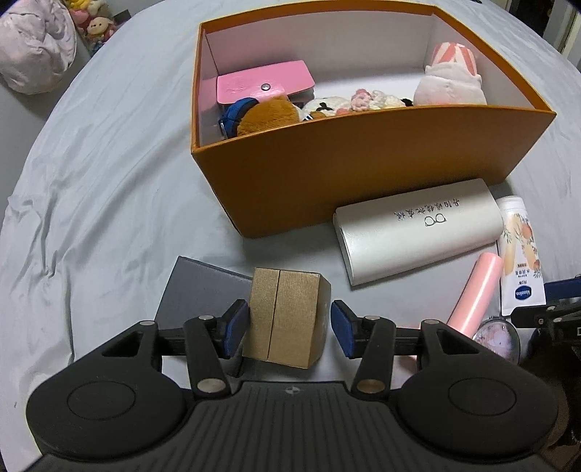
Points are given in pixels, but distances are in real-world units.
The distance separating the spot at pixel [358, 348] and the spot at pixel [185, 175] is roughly 22.8 cm.
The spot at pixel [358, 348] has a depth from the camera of 10.1 cm.
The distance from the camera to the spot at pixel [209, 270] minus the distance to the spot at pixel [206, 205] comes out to -5.1 cm.
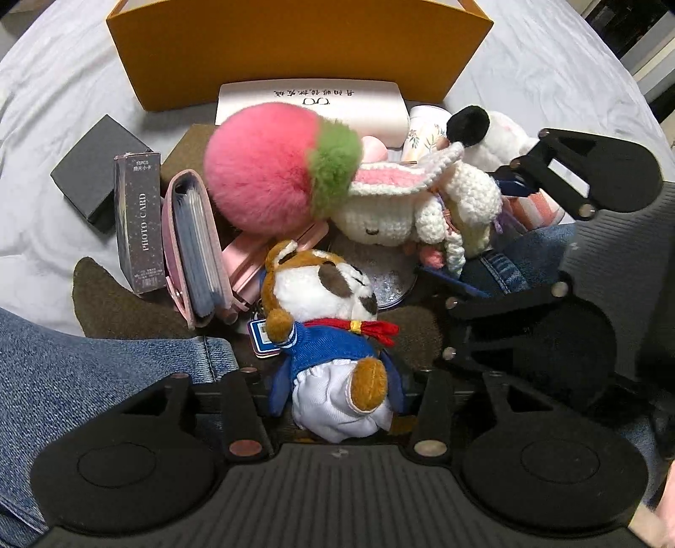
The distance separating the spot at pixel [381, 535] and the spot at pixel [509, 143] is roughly 23.9 cm.
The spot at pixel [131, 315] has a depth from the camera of 16.0 cm.
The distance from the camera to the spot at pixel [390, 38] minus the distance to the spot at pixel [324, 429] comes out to 7.3 cm.
